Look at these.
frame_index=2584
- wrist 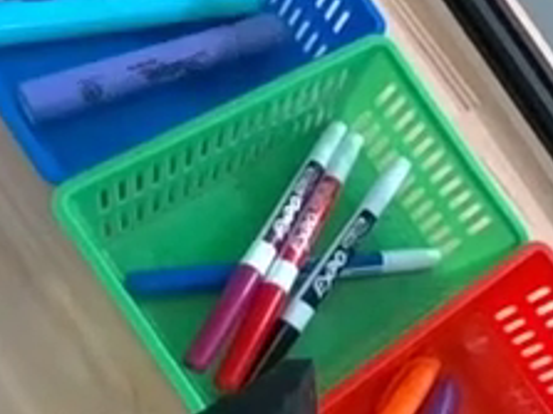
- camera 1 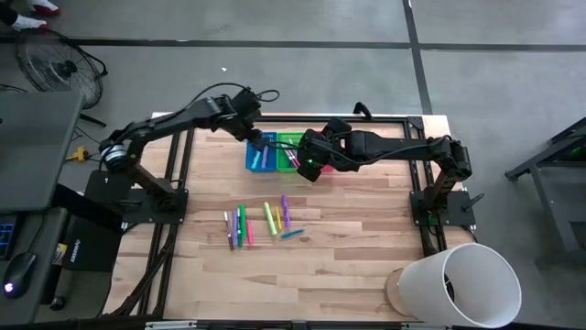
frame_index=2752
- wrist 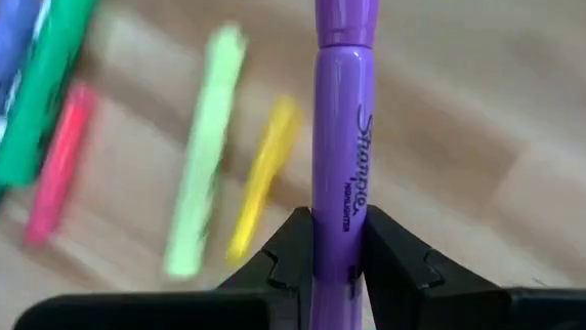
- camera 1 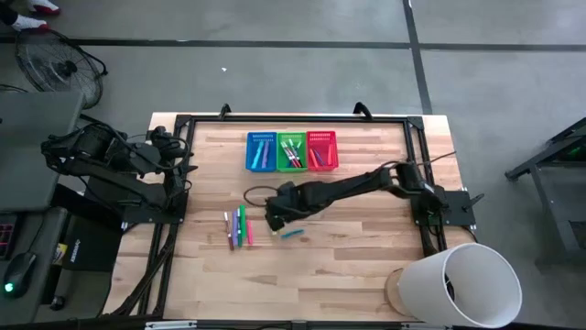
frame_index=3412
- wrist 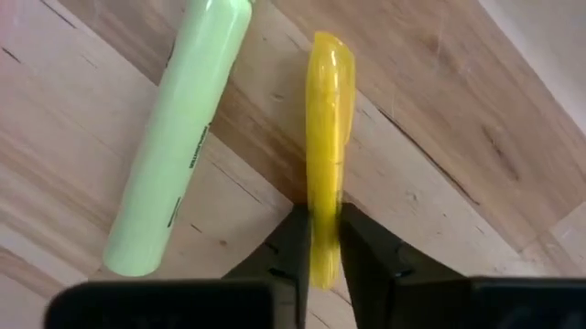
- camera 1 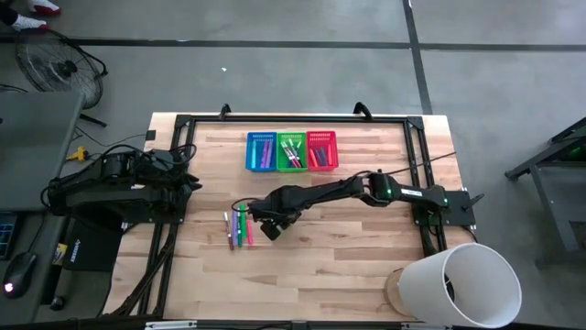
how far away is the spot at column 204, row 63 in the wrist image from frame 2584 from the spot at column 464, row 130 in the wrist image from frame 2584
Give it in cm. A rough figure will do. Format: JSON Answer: {"value_cm": 13}
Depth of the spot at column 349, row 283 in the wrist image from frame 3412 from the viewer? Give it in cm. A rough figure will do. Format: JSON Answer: {"value_cm": 9}
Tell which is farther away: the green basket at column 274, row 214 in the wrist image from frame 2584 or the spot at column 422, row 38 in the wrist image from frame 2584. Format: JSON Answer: {"value": "spot at column 422, row 38 in the wrist image from frame 2584"}
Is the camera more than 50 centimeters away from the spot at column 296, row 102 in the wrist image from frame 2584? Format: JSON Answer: {"value": false}
